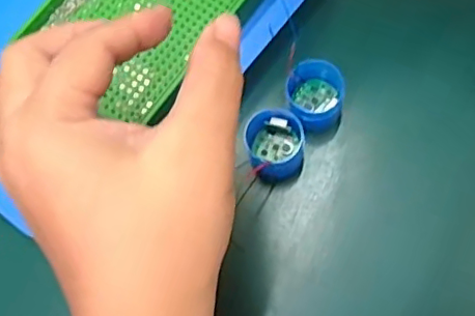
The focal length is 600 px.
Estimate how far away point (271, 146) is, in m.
0.30
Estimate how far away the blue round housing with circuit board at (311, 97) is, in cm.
31.5
